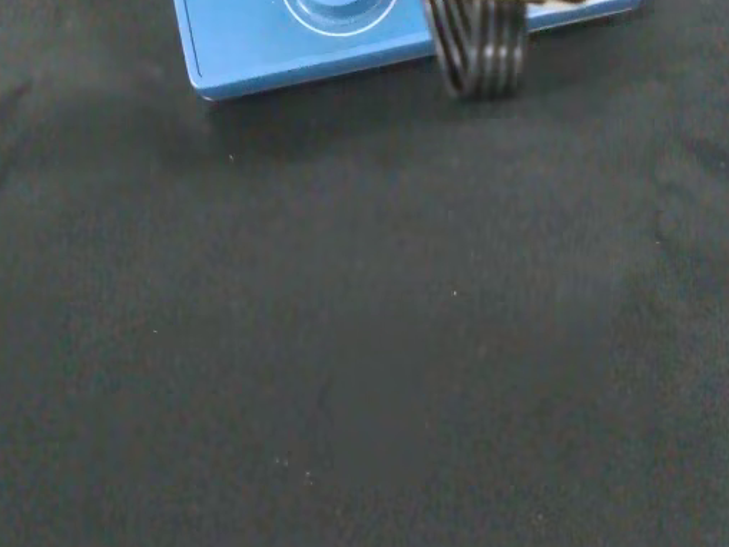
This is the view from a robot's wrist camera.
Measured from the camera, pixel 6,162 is 32.7 centimetres away.
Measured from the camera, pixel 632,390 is 27.2 centimetres away.
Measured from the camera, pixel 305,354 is 28.5 centimetres away.
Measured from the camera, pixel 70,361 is 29.2 centimetres away.
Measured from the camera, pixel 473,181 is 30.6 centimetres away.
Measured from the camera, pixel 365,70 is 32.6 centimetres away.
